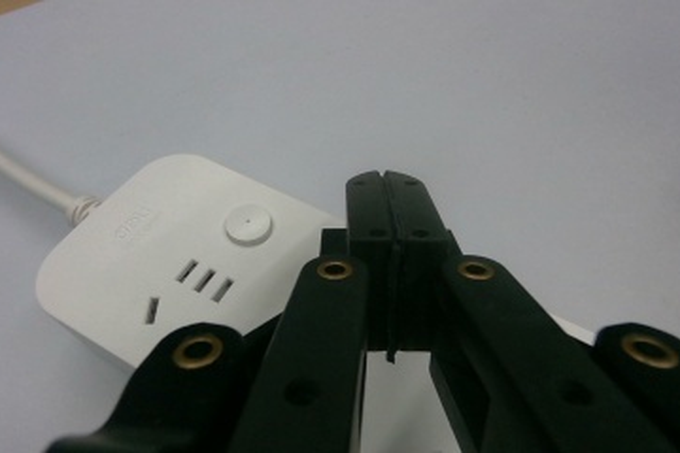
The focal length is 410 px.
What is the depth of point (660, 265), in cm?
16.8
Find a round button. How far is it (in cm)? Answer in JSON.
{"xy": [246, 225], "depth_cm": 12.8}
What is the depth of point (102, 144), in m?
0.19
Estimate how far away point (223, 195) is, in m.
0.14
